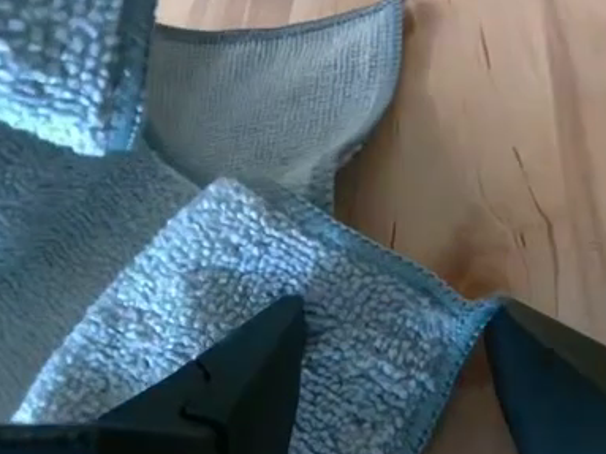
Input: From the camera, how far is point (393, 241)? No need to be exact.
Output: 13 cm
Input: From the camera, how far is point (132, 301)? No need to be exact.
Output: 12 cm
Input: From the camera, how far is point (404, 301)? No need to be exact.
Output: 11 cm
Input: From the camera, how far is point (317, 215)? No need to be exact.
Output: 12 cm
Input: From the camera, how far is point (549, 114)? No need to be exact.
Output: 13 cm
